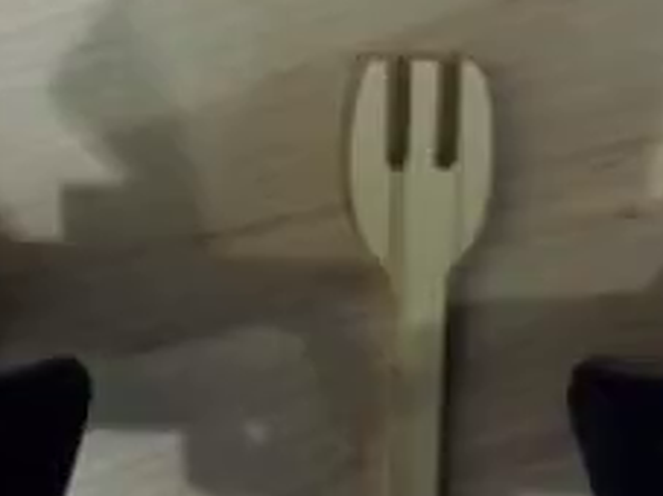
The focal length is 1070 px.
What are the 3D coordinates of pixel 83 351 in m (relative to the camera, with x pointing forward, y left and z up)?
(0.214, 0.050, -0.021)

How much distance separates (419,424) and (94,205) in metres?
0.075

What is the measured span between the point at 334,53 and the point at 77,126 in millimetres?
49

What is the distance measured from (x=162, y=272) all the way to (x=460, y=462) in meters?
0.071

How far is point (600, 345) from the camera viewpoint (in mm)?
203

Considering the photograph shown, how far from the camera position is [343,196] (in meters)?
0.198

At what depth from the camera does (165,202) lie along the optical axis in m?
0.201

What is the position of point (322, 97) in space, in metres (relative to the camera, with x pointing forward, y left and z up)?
(0.191, 0.002, 0.027)

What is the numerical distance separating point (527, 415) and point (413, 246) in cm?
4.4

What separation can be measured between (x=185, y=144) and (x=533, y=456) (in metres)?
0.092

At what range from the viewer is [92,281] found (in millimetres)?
208

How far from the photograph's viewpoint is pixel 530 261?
0.198 meters

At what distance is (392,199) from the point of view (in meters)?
0.193

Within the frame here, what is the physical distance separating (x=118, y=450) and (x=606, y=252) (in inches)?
4.19

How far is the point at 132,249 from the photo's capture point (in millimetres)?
205

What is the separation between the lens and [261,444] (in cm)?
21.8

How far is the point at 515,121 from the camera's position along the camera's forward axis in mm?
190

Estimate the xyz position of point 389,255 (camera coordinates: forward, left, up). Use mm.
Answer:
(197, -11, -1)
